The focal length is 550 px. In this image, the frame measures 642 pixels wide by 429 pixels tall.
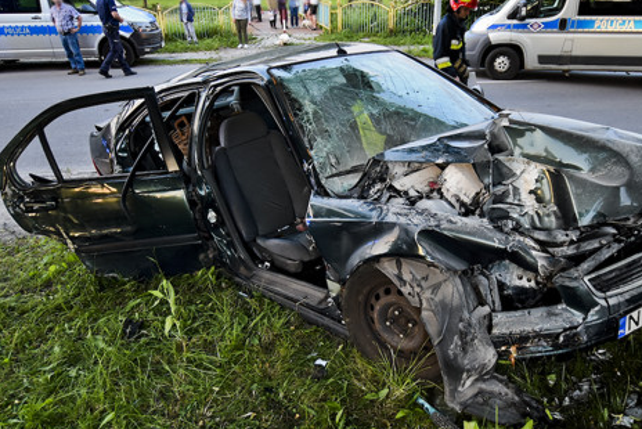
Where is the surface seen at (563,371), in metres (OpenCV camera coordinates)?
(1.15, 0.74, 2.49)

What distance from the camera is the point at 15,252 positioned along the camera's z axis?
4566mm

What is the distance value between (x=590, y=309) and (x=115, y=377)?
2366 mm

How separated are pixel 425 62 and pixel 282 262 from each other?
74.1 inches

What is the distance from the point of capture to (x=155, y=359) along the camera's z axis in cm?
308

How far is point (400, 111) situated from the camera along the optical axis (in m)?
3.26

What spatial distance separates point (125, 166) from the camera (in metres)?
4.06

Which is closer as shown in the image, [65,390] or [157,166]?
[65,390]

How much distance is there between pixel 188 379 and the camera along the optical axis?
2883 mm

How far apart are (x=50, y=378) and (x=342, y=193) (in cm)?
183

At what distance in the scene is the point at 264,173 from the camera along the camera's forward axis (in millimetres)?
3449

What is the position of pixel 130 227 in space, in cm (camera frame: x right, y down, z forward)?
(-114, 8, 338)

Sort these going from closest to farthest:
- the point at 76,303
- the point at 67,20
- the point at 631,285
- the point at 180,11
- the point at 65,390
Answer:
the point at 631,285 < the point at 65,390 < the point at 76,303 < the point at 67,20 < the point at 180,11

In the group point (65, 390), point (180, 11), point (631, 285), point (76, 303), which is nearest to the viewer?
point (631, 285)

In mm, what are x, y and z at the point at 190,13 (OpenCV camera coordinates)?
(-3621, -5642, 15651)

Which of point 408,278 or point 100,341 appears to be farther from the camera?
point 100,341

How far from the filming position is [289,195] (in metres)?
3.49

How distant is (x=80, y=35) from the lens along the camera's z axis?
1227cm

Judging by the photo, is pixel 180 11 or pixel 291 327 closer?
pixel 291 327

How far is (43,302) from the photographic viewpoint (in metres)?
3.72

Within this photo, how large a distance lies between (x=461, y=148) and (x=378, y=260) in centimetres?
76

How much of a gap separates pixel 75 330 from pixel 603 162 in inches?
122

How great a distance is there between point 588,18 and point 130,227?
8835 mm
